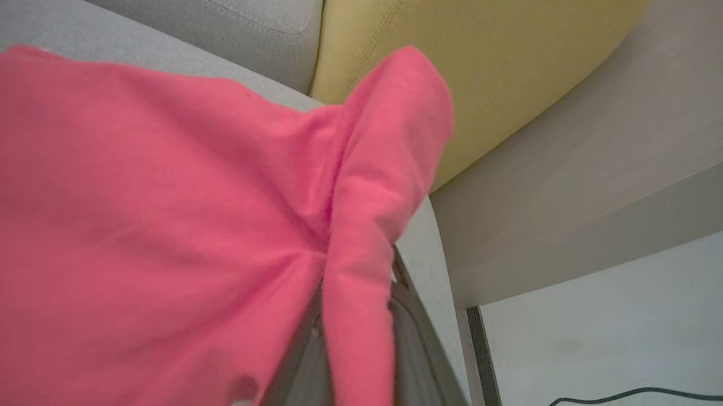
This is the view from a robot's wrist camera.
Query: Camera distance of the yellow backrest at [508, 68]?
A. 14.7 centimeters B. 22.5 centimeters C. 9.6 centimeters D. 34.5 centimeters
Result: D. 34.5 centimeters
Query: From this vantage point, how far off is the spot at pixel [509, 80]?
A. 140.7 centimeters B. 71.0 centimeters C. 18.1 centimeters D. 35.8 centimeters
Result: D. 35.8 centimeters
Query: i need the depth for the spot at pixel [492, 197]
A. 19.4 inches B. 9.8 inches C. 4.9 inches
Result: A. 19.4 inches
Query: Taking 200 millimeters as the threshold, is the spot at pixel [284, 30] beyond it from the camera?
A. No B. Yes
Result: B. Yes
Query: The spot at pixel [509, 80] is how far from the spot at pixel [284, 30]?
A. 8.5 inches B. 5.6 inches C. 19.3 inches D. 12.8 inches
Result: D. 12.8 inches
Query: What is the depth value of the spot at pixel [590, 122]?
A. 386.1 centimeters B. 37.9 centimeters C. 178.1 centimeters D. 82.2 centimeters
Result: B. 37.9 centimeters
